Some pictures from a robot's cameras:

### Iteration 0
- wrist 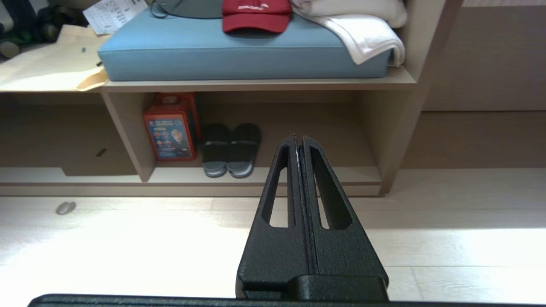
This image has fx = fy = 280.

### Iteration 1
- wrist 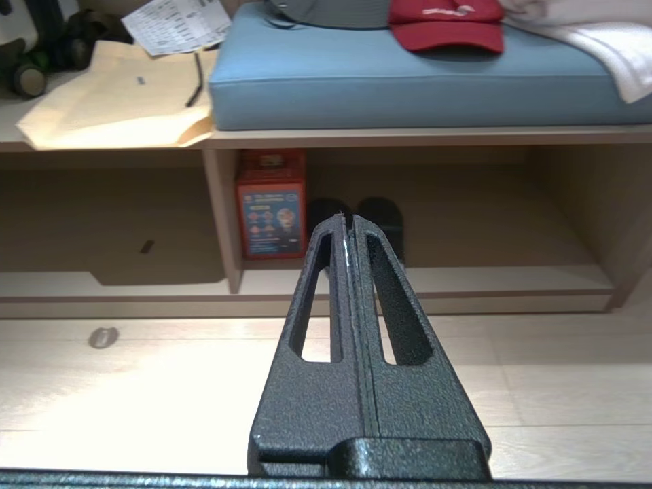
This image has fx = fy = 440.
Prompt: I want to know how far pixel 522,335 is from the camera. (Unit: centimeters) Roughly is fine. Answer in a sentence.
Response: Its depth is about 93 centimetres.

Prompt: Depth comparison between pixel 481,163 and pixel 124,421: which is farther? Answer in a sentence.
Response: It would be pixel 481,163.

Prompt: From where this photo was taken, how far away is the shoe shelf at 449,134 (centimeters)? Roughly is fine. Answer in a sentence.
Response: It's 69 centimetres away.

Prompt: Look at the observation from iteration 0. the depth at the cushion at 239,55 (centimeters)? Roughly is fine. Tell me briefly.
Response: Somewhere near 67 centimetres.

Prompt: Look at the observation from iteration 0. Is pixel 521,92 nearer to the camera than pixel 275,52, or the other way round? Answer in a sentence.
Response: Pixel 275,52 is closer.

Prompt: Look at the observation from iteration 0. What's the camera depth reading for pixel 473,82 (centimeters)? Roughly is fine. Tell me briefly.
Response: Around 124 centimetres.

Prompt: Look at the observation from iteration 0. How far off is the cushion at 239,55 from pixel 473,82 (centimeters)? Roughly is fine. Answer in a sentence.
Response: They're about 113 centimetres apart.

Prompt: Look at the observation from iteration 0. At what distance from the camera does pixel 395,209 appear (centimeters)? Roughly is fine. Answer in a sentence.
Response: It's roughly 92 centimetres from the lens.

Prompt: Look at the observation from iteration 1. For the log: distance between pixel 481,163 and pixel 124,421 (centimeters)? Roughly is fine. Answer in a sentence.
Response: It's about 109 centimetres.

